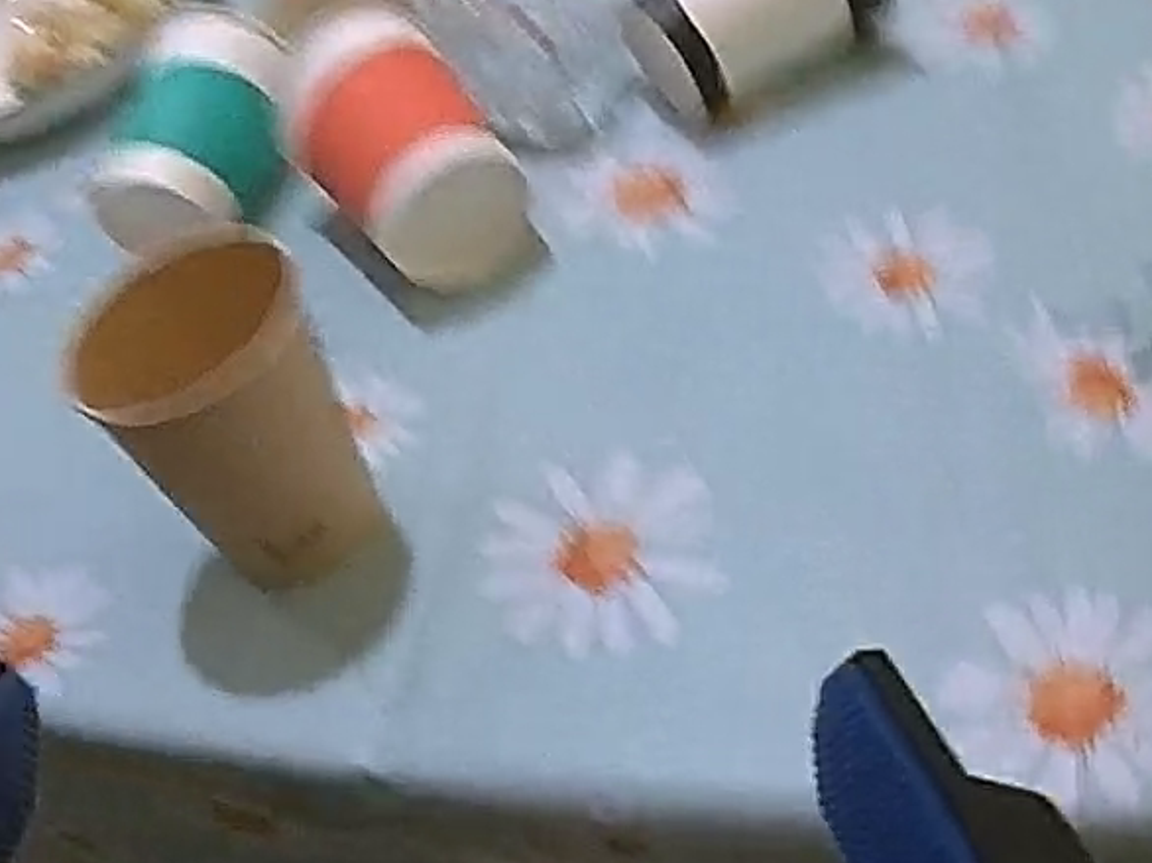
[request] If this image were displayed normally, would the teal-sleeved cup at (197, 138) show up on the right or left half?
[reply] left
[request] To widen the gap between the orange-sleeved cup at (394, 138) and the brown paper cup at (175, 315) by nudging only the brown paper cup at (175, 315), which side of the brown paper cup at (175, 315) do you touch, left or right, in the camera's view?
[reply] right
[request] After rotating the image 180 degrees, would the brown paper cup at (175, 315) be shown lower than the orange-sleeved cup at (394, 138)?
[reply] no
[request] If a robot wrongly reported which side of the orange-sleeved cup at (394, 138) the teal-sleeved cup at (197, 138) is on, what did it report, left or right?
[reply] right
